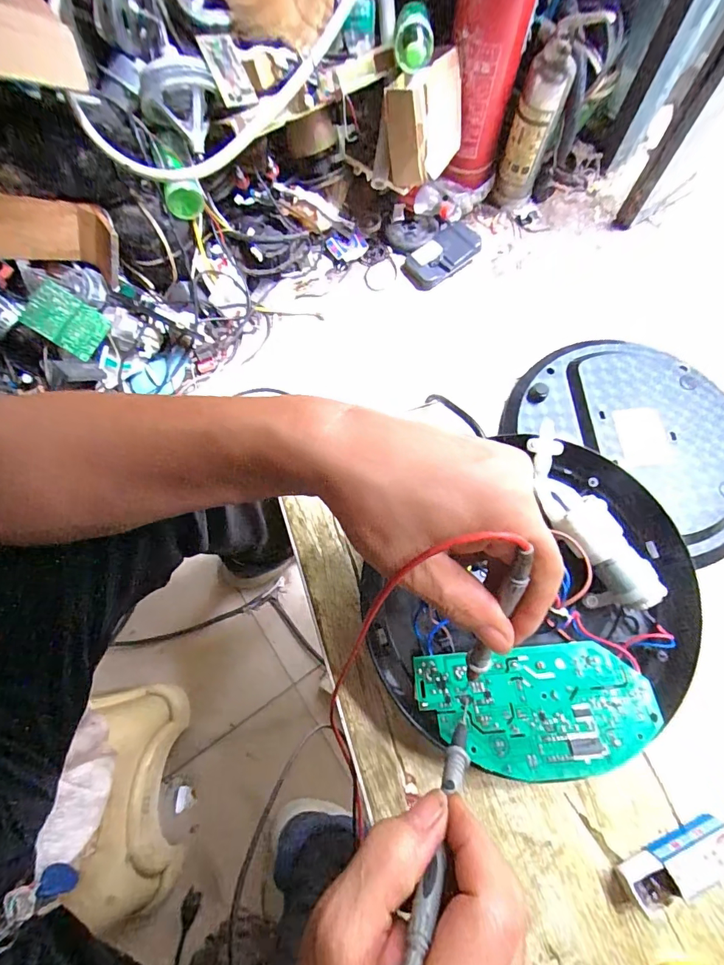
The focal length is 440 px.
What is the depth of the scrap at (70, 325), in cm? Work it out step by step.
Edge pixels: (30, 297), (101, 344)
True size ≈ 15.9 cm
Size in the image = sqrt((101 - 30)^2 + (344 - 297)^2) = 85 px
Depth = focal length * true size / size in the image = 440 * 15.9 / 85 = 82.3 cm
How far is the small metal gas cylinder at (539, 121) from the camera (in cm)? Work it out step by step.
Edge pixels: (564, 36), (504, 206)
True size ≈ 39.4 cm
Size in the image = sqrt((564 - 504)^2 + (206 - 36)^2) = 180 px
Depth = focal length * true size / size in the image = 440 * 39.4 / 180 = 96.3 cm
